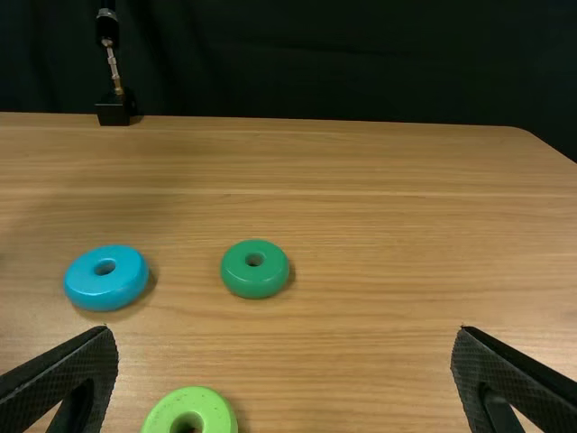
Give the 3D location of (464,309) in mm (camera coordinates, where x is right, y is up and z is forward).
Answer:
(151, -76, 288)

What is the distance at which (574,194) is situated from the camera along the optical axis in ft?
1.468

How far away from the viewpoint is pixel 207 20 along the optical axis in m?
0.609

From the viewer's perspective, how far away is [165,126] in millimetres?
556

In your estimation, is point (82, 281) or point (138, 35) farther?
point (138, 35)

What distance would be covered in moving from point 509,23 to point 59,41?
30.83 inches

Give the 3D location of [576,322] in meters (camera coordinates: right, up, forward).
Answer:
(0.241, -0.086, 0.284)

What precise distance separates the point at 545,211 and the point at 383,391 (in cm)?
33.0

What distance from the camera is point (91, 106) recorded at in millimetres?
675

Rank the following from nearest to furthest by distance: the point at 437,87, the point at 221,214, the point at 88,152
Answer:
the point at 221,214 < the point at 88,152 < the point at 437,87

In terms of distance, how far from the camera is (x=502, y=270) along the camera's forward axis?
0.329 m

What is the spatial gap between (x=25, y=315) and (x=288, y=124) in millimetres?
445

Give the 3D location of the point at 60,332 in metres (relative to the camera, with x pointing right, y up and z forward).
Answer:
(-0.163, -0.084, 0.255)

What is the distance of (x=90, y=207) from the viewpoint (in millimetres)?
378

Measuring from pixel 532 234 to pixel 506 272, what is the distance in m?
0.086

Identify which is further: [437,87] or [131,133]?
[437,87]

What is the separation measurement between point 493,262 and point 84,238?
0.398 metres

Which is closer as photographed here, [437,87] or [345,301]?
[345,301]

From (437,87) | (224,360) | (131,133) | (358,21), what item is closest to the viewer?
(224,360)

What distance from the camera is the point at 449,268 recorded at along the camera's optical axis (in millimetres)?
328

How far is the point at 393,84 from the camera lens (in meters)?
0.656

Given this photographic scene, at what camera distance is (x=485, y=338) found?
81mm

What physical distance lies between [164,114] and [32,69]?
0.242 meters
